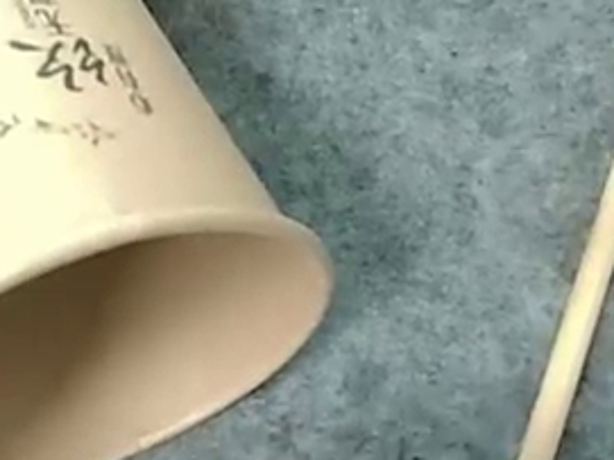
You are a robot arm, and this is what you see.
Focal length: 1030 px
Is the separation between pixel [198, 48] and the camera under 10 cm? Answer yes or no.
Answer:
No
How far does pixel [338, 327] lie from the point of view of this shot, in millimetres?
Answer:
Approximately 158 mm
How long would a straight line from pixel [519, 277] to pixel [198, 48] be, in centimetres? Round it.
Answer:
Approximately 6 cm
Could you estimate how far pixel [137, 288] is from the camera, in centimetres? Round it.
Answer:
Approximately 16 cm
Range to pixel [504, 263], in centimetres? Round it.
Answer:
Approximately 16 cm
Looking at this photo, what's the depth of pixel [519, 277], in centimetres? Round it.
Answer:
Approximately 16 cm
